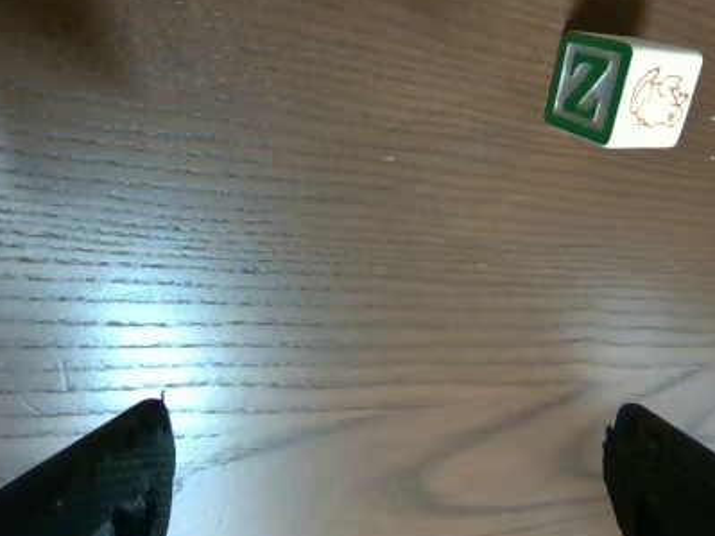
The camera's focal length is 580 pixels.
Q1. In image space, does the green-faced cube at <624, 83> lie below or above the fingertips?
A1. above

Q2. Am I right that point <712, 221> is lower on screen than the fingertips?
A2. no

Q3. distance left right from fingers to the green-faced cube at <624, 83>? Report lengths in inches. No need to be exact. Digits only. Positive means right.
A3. 3

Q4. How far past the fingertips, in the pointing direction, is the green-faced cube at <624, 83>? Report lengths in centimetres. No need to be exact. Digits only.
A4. 9

